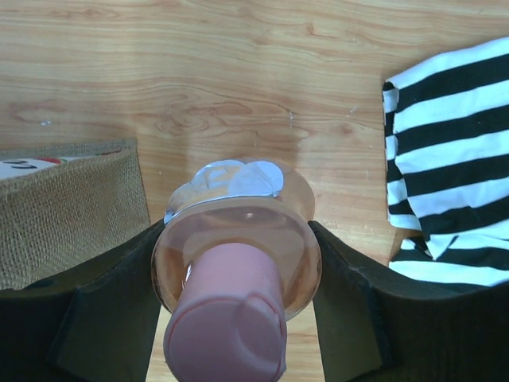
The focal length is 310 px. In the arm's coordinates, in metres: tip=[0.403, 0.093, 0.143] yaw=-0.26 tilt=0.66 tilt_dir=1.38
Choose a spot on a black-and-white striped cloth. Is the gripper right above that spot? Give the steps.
Black-and-white striped cloth: at (446, 107)
Going straight down, the gripper lands at: (238, 229)
Gap right in the image ≈ 0.153 m
Gap up in the image ≈ 0.064 m
Image right, in the arm's axes = (cos(yaw), sin(yaw)) = (cos(-0.26), sin(-0.26)) = (0.966, -0.257)
Image up, in the arm's axes = (-sin(yaw), cos(yaw)) = (0.257, 0.966)
Move = gap right * image right + gap up * image up = 0.153 * (0.966, -0.257) + 0.064 * (0.257, 0.966) = (0.164, 0.023) m
Target = tip + move = (0.403, 0.093) + (0.164, 0.023) = (0.567, 0.116) m
Distance to move = sqrt(0.164^2 + 0.023^2) = 0.166 m
Lined up (within 0.02 m)? 0.166 >= 0.02, so no
